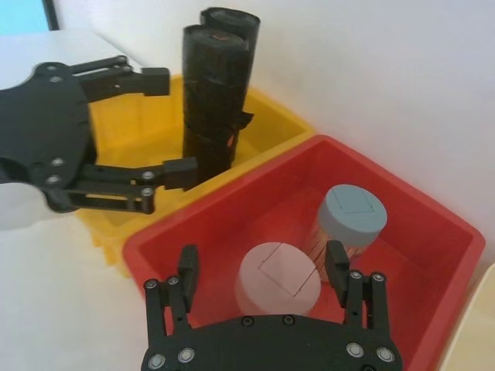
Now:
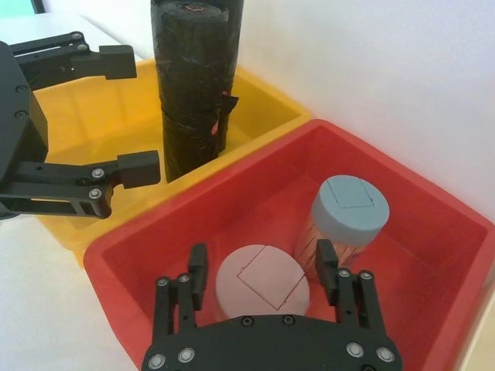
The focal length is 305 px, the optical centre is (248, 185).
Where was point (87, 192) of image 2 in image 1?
[140, 190]
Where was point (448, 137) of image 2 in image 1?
[437, 154]
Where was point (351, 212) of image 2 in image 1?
[354, 217]
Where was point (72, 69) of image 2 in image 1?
[117, 86]
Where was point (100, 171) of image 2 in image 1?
[150, 174]
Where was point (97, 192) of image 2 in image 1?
[149, 190]
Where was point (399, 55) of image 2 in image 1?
[394, 80]
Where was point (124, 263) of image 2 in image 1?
[153, 259]
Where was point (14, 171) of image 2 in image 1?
[80, 172]
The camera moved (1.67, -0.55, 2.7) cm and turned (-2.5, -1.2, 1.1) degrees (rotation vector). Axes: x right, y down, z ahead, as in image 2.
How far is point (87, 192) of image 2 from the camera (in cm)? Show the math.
Same point in image 1: (140, 190)
Lens distortion: small
Without the rotation = (140, 190) rotated by (2.5, 1.2, -1.1) degrees = (147, 179)
Parallax in x = 147 - 87 = 60 px
Pixels from centre = 147 - 248 = -101 px
Depth = (focal length × move right - pixels from centre × move ahead) / parallax = (305 × 1.67 - (-101) × 2.7) / 60 = (509.35 - (-272.7)) / 60 = 782.05 / 60 = 13.0 cm
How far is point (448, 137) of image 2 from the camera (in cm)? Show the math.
Same point in image 1: (437, 154)
Lens distortion: small
Without the rotation = (437, 154) rotated by (2.5, 1.2, -1.1) degrees = (446, 136)
Parallax in x = 446 - 448 = -2 px, too small to triangulate
Depth ≈ 24.5 cm
